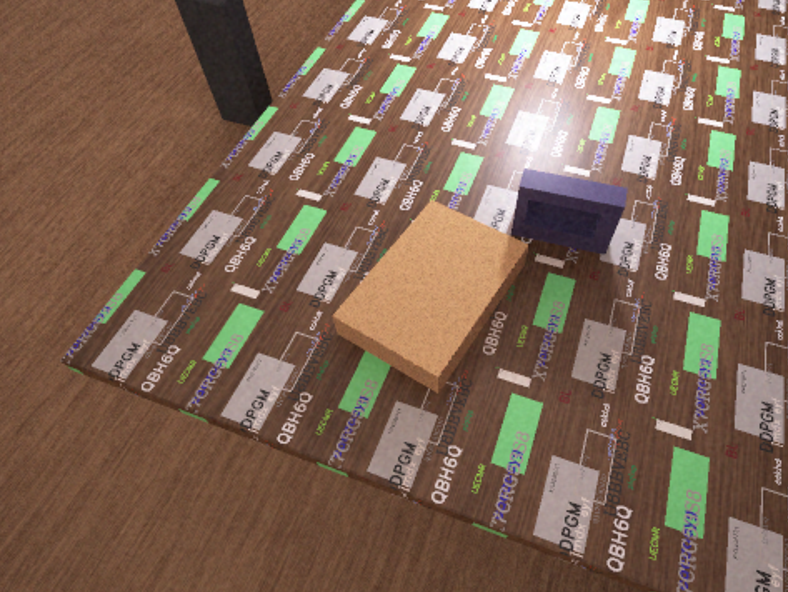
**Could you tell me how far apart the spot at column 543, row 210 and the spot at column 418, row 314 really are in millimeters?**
232 mm.

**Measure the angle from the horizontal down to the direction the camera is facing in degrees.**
57°.

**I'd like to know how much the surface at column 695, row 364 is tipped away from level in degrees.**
0°.

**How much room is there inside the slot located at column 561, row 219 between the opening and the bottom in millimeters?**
23 mm.

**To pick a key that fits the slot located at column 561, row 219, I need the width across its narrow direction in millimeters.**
46 mm.

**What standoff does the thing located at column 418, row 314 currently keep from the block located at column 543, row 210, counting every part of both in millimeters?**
36 mm.

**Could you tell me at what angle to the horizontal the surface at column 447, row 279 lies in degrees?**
0°.

